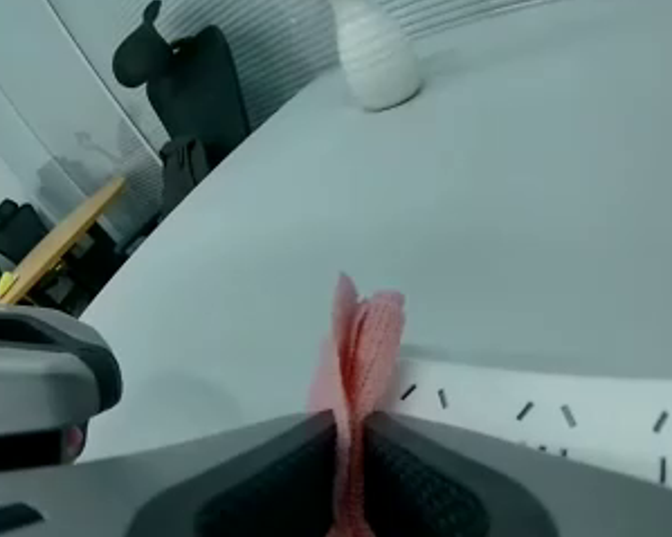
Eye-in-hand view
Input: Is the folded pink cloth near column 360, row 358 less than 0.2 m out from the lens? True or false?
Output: true
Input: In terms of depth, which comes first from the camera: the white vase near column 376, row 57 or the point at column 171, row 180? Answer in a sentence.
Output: Depth-wise, of the white vase near column 376, row 57 and the point at column 171, row 180, the nearer is the white vase near column 376, row 57.
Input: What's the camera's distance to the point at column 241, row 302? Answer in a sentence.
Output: The point at column 241, row 302 sits 28.3 cm from the camera.
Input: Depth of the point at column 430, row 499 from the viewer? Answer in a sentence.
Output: From the viewpoint of this photo, the point at column 430, row 499 is 7.1 cm away.
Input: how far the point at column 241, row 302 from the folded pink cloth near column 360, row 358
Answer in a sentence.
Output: The straight-line distance between the point at column 241, row 302 and the folded pink cloth near column 360, row 358 is 19.8 cm.
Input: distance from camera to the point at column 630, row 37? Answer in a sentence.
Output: The point at column 630, row 37 is at a depth of 28.9 cm.
